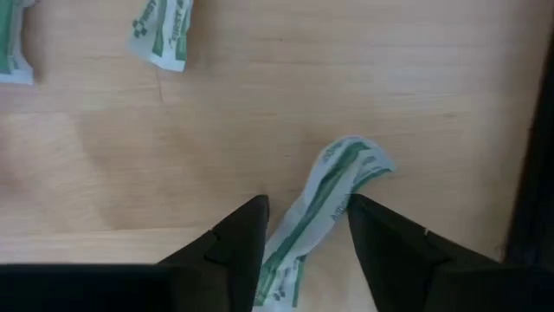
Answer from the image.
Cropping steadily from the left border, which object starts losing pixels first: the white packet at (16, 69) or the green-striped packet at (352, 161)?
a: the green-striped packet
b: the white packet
b: the white packet

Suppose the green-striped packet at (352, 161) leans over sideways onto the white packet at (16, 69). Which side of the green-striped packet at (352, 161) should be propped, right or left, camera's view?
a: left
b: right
a: left

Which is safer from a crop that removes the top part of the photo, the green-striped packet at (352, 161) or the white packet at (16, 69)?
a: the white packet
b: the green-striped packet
b: the green-striped packet

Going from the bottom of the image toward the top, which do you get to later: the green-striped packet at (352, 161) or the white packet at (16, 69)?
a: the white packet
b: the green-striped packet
a: the white packet

